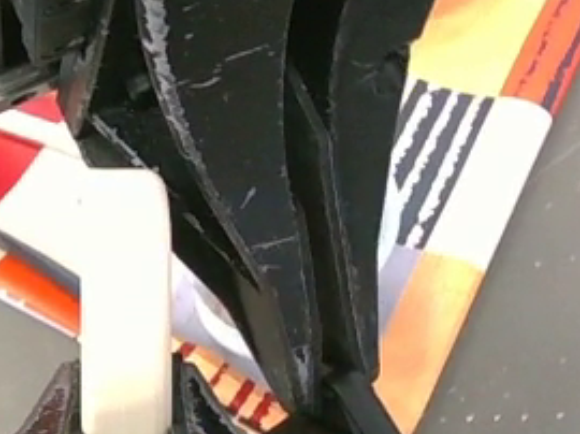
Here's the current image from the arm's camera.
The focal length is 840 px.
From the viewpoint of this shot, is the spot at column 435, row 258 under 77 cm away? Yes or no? Yes.
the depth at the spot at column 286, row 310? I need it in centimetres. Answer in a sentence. The spot at column 286, row 310 appears at a camera distance of 15.8 cm.
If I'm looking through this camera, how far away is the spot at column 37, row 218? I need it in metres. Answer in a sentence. In this image, the depth of the spot at column 37, row 218 is roughly 0.401 m.
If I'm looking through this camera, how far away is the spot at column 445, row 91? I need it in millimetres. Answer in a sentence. From the viewpoint of this photo, the spot at column 445, row 91 is 448 mm away.
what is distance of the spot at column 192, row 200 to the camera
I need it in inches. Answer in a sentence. The depth of the spot at column 192, row 200 is 6.5 in.
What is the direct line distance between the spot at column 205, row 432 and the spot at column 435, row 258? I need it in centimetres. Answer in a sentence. The spot at column 205, row 432 and the spot at column 435, row 258 sit about 30.4 cm from each other.
